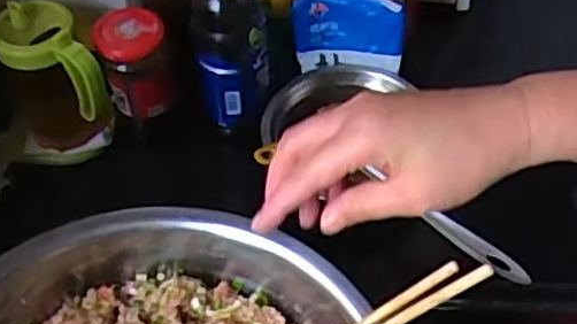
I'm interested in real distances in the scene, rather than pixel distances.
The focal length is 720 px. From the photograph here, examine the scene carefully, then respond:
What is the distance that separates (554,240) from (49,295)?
434 mm

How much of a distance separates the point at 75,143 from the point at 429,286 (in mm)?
422

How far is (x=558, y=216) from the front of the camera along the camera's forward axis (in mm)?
623

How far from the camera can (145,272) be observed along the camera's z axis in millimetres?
609

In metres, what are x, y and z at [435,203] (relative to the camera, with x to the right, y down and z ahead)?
(0.076, 0.022, 0.372)

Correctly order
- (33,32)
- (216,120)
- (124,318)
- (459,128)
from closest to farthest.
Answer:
1. (459,128)
2. (124,318)
3. (33,32)
4. (216,120)

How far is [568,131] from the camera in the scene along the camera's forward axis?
0.364m

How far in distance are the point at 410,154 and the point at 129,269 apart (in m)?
0.331

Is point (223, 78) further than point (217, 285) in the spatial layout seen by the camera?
Yes

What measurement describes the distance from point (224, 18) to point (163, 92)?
10.9 cm

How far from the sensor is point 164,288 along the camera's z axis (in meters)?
0.582

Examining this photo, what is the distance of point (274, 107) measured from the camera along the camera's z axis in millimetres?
702

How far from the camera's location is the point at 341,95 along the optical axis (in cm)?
73.9

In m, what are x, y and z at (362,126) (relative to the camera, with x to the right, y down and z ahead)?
(0.037, -0.018, 0.362)

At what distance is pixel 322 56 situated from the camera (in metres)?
0.738

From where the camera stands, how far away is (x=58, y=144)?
0.727 meters

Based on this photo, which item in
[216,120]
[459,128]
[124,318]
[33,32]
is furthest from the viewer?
[216,120]

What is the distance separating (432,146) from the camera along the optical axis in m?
0.358

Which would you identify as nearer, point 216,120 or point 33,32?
point 33,32

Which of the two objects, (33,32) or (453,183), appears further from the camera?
(33,32)

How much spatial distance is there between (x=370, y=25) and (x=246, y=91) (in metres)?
0.137

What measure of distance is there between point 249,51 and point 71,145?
21.6cm

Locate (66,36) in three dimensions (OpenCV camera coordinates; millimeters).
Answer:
(-193, -109, 637)
